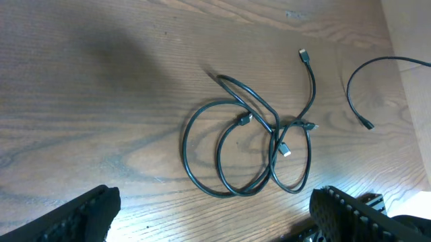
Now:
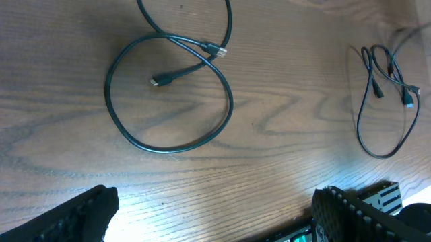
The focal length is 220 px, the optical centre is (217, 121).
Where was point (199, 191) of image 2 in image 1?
[185, 213]
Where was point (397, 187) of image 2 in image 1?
[381, 200]
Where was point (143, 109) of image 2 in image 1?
[128, 133]
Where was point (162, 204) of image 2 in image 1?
[147, 227]
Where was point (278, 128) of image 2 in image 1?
[262, 146]
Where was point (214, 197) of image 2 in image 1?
[200, 218]
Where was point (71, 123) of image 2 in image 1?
[55, 149]
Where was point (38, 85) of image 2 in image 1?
[21, 113]
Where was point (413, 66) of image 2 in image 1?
[389, 82]
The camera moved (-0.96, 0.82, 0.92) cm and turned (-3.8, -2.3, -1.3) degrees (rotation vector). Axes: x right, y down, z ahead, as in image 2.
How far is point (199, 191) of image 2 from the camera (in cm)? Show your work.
In image 1: (185, 213)
Lens distortion: small
Corrected for the turn = (185, 213) rotated by (3.8, 2.3, 1.3) degrees = (193, 195)
Disparity in x = 193 − 199 = -6 px, too small to triangulate
Estimated depth ≈ 28.4 cm
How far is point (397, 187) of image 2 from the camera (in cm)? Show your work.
In image 1: (381, 200)
Lens distortion: small
Corrected for the turn = (381, 200) rotated by (3.8, 2.3, 1.3) degrees = (390, 190)
Disparity in x = 390 − 397 = -7 px, too small to triangulate
Estimated depth ≈ 48.1 cm
